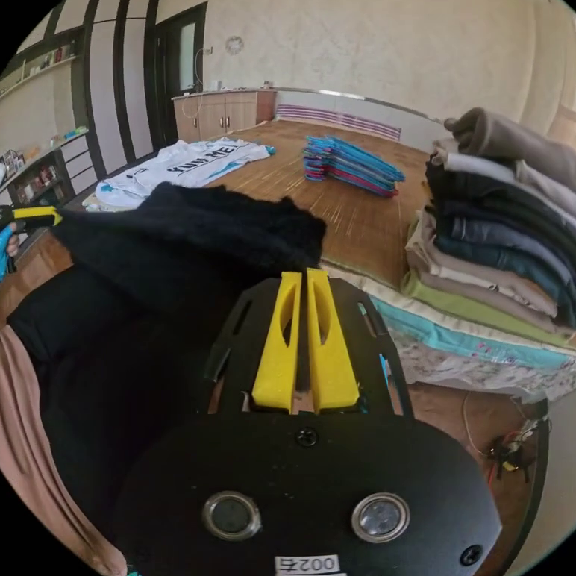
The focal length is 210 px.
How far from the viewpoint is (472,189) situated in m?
0.182

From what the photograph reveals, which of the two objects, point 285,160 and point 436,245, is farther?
point 285,160

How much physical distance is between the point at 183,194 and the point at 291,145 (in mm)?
833

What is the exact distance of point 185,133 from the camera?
1.838 meters

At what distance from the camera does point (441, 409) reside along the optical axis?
648 mm

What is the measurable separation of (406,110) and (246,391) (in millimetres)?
2270

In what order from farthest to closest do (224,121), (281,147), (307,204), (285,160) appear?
1. (224,121)
2. (281,147)
3. (285,160)
4. (307,204)

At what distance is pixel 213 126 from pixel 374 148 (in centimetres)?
163.8

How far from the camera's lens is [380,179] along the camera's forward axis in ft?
1.835

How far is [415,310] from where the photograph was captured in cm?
35.0

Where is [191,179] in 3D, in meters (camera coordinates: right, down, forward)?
(-0.344, -0.369, 0.630)

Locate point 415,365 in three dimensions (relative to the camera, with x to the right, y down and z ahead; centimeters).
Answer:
(33.3, 21.2, 46.9)

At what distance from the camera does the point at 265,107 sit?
156.5 centimetres

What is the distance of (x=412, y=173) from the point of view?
2.949 ft

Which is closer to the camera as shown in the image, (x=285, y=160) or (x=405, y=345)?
(x=405, y=345)

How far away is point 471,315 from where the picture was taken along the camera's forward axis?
0.325 meters

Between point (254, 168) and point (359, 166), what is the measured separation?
0.386 meters
